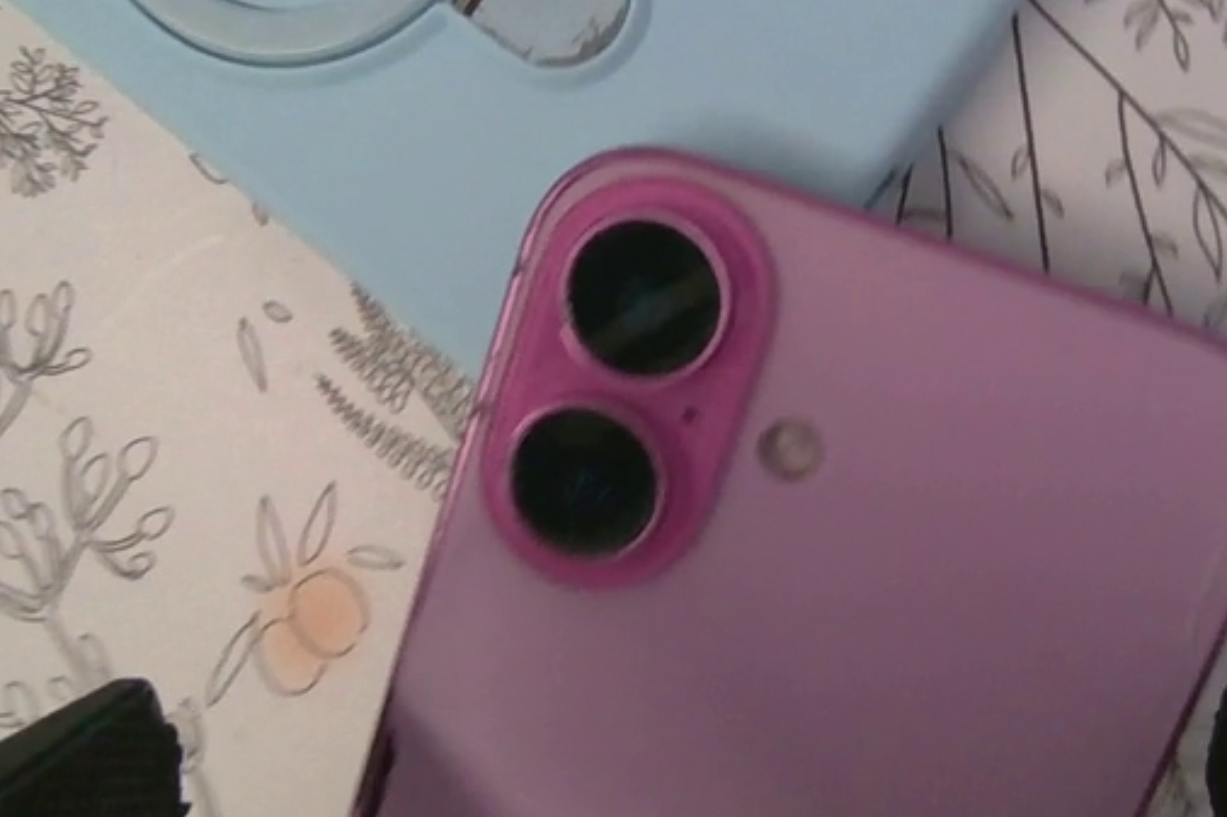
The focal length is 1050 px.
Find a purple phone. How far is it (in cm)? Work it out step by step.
Position in the image: (866, 495)
Endpoints: (437, 530), (1168, 750)
Apparent size = √((1168 - 437)² + (750 - 530)²) = 763 px
Actual size ≈ 7.0 cm
Depth = focal length · actual size / apparent size = 1050 · 7.0 / 763 = 9.6 cm
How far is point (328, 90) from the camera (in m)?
0.112
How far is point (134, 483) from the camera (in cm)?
13.2
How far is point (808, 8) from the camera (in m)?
0.101
